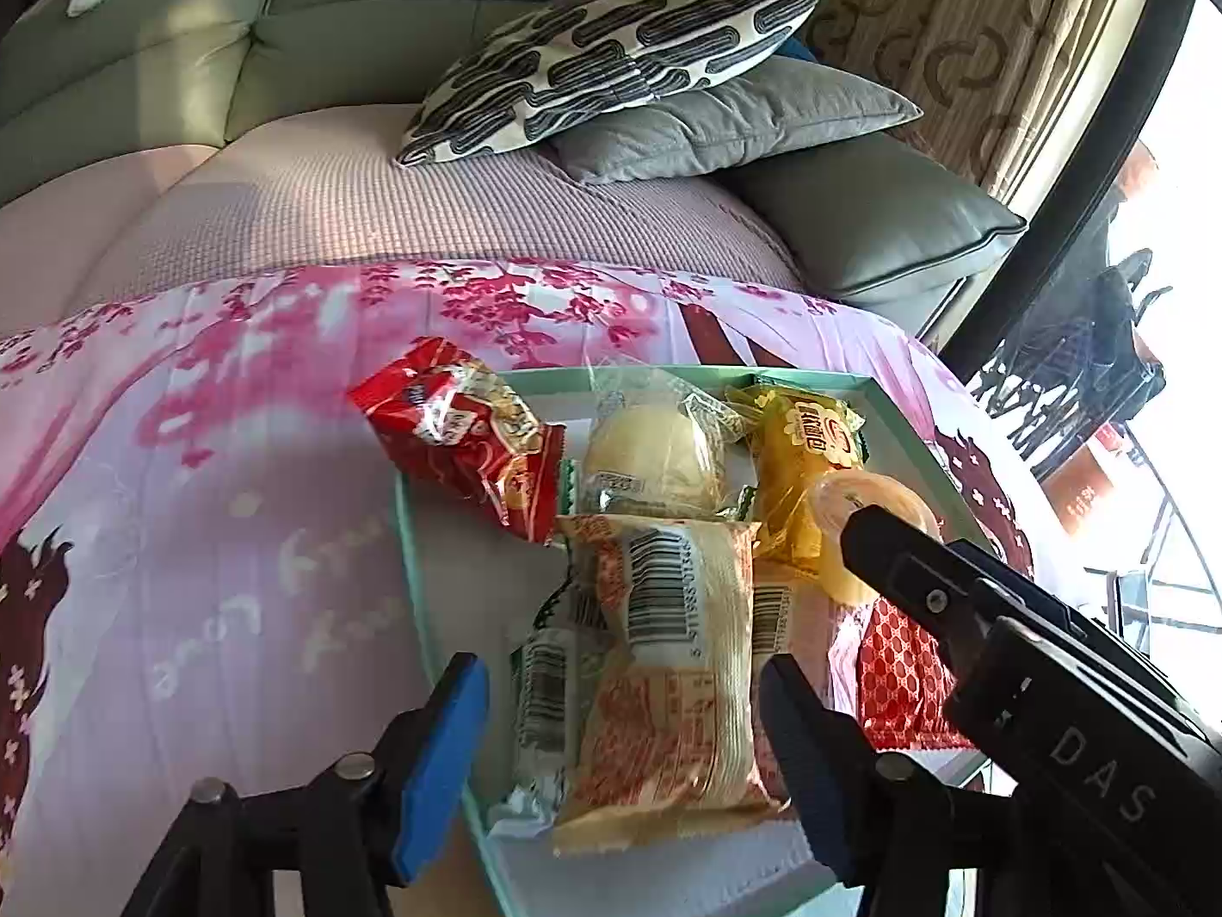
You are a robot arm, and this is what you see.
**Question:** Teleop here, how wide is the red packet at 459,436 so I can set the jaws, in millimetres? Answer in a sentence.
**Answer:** For the red packet at 459,436, the width is 43 millimetres.

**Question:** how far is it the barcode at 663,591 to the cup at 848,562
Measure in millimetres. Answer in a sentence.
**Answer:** The barcode at 663,591 and the cup at 848,562 sit about 49 millimetres from each other.

